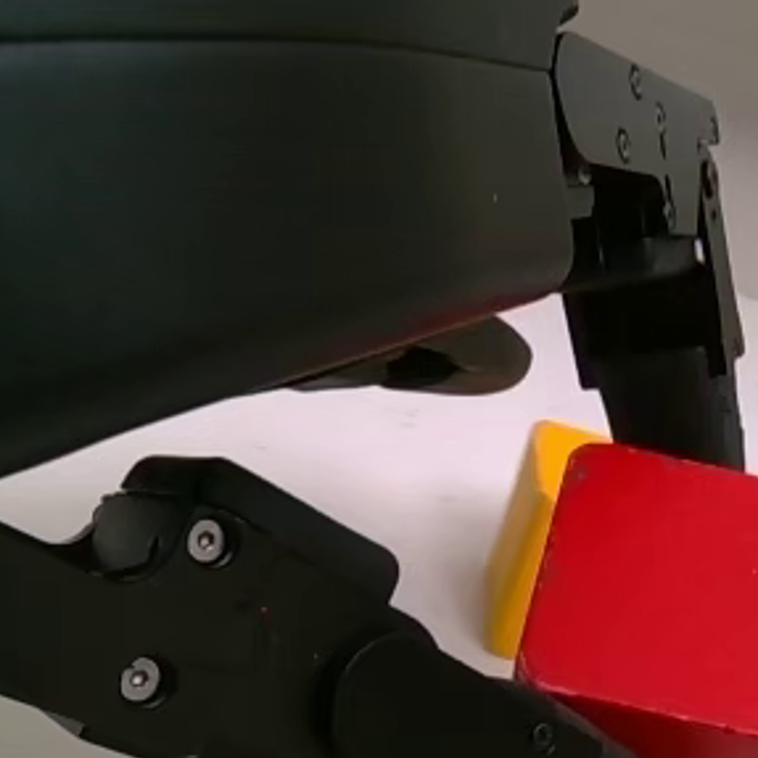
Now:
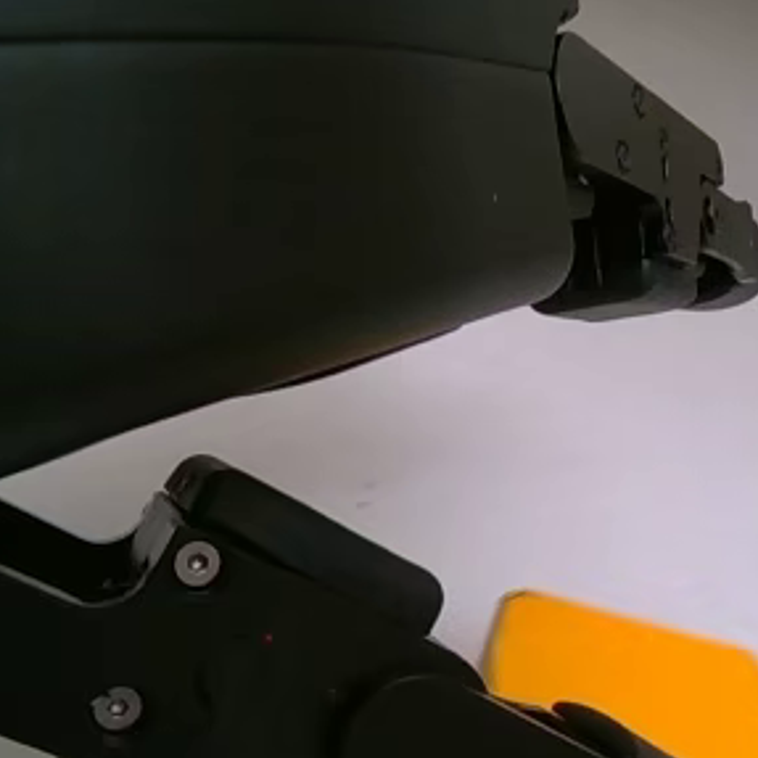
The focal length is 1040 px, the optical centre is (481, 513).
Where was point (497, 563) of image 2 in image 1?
[506, 454]
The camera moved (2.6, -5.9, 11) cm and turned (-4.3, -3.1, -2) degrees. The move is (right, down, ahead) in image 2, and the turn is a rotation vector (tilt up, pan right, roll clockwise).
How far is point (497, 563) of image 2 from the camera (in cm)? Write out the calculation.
In image 1: (506, 454)
Lens distortion: small
Corrected for the turn = (506, 454) rotated by (4.3, 3.1, 2) degrees = (566, 377)
Disparity in y = 377 - 563 = -186 px
Pixels from centre = 377 - 513 = -136 px
Depth = (focal length * move down - pixels from centre * move ahead) / disparity = (1040 * (-5.9) - (-136) * 11) / (-186) = (-6136 - (-1496)) / (-186) = -4640 / (-186) = 24.9 cm
